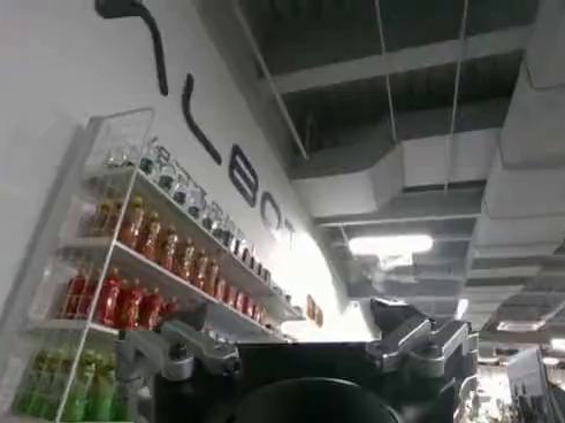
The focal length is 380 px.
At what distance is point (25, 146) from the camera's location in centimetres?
62.0

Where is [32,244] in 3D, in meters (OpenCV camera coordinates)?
(-0.411, 0.054, 0.612)

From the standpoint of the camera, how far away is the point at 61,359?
1.888 ft

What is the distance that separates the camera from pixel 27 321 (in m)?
0.574

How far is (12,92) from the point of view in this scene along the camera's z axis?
0.608 metres

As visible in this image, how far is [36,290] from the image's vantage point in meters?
0.589

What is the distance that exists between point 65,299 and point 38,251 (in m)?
0.091

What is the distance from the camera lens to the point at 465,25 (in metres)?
1.250

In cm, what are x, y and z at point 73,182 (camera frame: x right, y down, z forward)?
(-38.1, -5.3, 68.1)

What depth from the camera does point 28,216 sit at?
2.001 ft

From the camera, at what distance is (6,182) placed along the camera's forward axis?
22.91 inches

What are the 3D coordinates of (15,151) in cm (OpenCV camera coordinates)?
(-43.2, -9.7, 60.2)

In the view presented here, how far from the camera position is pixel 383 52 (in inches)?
52.89
